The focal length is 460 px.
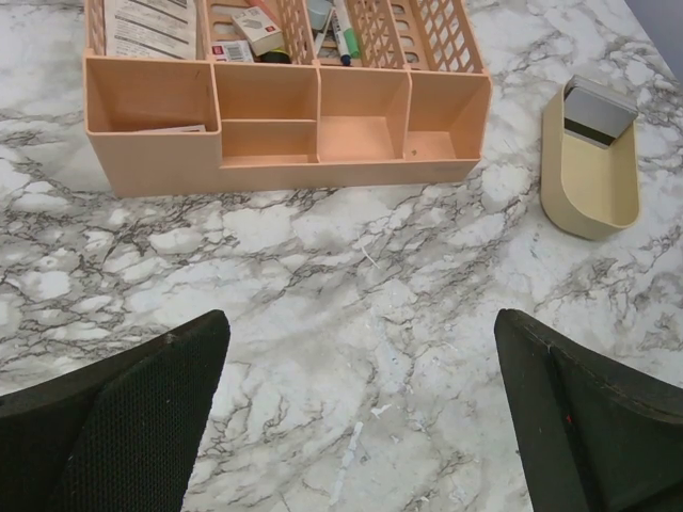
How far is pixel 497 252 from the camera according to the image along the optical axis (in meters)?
0.46

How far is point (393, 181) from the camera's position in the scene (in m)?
0.45

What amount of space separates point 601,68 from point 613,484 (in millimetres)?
681

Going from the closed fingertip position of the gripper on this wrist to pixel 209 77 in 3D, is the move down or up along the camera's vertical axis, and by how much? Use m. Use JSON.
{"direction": "up", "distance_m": 0.154}

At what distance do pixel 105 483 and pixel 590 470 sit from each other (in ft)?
0.29

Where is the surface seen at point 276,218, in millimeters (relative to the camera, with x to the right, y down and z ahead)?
(-56, -33, 416)

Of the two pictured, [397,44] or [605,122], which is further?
[605,122]

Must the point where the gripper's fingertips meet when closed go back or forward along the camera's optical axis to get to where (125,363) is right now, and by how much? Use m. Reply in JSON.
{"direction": "back", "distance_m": 0.048}

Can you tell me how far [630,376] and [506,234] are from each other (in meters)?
0.40

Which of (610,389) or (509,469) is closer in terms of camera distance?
(610,389)

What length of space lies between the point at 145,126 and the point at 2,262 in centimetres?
14.5

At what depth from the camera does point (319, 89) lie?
0.37 metres

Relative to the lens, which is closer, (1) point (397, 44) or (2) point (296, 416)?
(2) point (296, 416)

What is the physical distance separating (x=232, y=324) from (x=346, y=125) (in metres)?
0.21

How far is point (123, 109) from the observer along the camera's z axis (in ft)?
1.23

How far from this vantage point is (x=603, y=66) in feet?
1.98

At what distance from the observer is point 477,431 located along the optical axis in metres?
0.39

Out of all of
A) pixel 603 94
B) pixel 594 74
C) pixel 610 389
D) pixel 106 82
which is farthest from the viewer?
pixel 594 74

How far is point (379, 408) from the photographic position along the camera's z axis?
0.38 m

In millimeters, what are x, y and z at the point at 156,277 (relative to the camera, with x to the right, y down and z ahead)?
(-144, 17, 376)

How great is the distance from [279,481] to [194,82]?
30.6 cm

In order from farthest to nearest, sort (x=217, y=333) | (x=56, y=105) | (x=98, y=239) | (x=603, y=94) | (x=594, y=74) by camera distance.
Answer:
(x=594, y=74) → (x=603, y=94) → (x=56, y=105) → (x=98, y=239) → (x=217, y=333)

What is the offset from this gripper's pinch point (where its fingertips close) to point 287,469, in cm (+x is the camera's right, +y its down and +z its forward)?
(-4.6, 13.9, 19.7)

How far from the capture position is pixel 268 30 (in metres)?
0.46

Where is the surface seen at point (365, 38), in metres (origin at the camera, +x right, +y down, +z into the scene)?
(0.027, -0.235, 0.502)

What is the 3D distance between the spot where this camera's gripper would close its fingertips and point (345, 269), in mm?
264

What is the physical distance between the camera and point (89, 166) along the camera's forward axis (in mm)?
396
